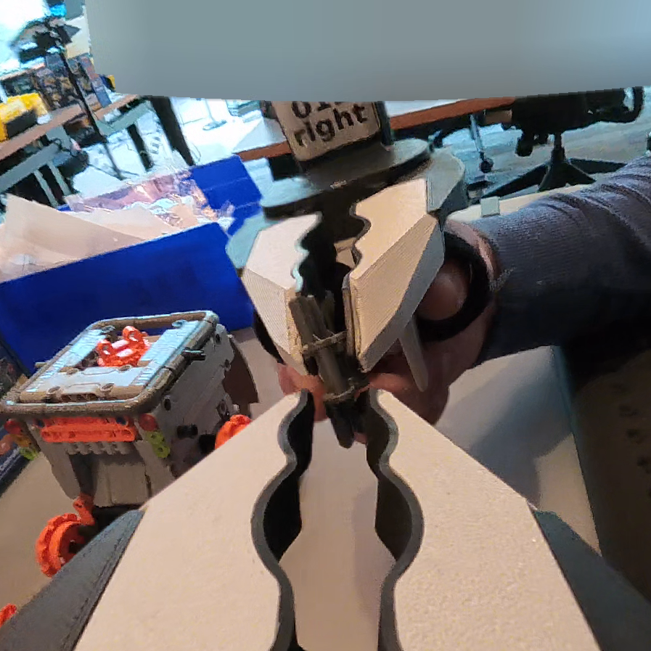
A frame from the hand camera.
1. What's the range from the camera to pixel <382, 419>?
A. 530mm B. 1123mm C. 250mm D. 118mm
D. 118mm
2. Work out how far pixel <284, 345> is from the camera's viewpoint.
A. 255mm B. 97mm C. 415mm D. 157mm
D. 157mm
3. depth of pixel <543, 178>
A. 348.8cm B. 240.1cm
B. 240.1cm
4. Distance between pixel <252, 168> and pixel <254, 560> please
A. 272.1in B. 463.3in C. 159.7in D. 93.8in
D. 93.8in
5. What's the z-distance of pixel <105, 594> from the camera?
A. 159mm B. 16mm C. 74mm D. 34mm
C. 74mm
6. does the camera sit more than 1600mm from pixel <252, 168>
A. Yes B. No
A. Yes
